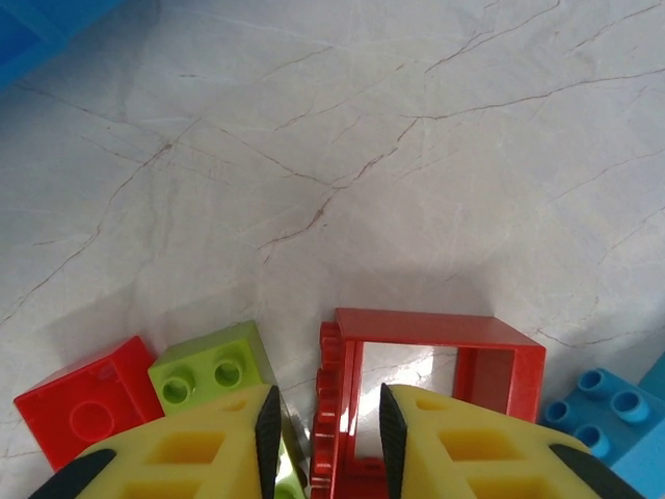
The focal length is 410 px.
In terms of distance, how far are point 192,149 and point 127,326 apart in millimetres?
64

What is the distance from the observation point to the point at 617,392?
12.9cm

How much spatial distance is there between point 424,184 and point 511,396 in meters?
0.070

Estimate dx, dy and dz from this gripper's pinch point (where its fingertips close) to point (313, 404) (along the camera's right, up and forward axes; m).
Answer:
(-0.005, -0.019, 0.051)

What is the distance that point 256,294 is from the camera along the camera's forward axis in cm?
13.9

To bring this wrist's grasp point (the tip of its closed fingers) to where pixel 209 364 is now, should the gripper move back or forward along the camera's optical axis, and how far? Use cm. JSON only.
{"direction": "forward", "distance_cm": 2.8}

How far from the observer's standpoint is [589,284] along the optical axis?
5.67 inches

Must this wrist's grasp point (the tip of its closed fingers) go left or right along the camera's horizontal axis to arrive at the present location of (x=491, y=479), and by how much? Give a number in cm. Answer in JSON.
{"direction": "right", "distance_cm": 2.2}

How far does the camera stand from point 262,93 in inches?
5.17

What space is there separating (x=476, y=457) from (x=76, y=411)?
4.35 inches

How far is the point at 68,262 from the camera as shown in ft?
0.441

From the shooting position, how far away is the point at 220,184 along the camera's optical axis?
0.439ft

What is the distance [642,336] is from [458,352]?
0.226 feet

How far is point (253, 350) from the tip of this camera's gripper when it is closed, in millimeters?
39

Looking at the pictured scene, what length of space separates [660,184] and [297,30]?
135mm

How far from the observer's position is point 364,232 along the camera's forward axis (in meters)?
0.138

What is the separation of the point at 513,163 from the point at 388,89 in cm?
4.9

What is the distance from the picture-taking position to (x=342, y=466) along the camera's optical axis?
143 mm

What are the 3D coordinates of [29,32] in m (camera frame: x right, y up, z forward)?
(-0.070, 0.051, 0.095)

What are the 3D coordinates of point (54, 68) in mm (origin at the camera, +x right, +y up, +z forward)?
(-86, 58, 127)

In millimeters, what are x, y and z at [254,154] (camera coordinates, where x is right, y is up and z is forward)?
(-24, 32, 133)

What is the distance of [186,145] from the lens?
0.132 m
